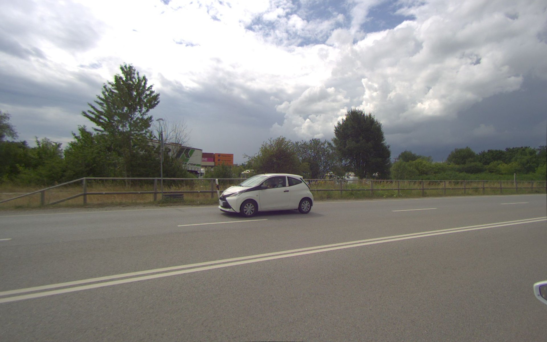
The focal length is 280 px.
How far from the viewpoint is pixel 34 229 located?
21.7 ft

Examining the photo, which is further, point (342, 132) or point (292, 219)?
point (342, 132)

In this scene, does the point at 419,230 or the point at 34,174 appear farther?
the point at 34,174

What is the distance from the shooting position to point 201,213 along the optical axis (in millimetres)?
9497

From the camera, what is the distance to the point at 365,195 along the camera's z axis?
17885mm

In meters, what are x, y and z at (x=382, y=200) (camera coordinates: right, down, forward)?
(5.90, 1.46, 15.43)

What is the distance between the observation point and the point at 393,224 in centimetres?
833

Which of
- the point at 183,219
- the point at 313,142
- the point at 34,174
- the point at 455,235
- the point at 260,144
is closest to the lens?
the point at 455,235

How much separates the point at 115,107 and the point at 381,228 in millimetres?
20632

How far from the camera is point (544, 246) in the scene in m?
6.05

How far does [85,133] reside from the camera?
64.9 ft

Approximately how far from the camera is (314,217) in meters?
9.19

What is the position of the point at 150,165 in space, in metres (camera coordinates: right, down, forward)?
(-9.39, -0.52, 21.12)

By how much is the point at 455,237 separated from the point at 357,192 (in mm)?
11797

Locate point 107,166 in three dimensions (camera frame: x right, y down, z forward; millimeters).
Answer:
(-15105, -609, 25203)

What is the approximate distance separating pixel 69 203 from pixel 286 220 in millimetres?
8476

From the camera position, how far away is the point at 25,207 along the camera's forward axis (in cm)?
987

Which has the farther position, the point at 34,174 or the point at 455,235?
the point at 34,174

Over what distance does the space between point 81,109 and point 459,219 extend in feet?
75.3

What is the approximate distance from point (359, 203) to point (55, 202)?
42.3 ft

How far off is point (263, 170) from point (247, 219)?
15434 mm

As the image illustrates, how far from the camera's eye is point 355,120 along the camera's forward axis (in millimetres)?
48116

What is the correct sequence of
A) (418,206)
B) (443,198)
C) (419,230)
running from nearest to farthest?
(419,230) → (418,206) → (443,198)
